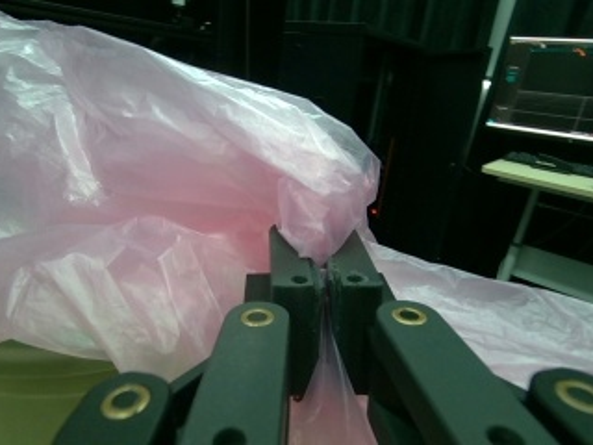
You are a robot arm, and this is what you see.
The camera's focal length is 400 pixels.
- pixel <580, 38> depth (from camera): 151 centimetres.
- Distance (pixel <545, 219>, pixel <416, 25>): 106 centimetres.
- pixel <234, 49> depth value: 144 centimetres.
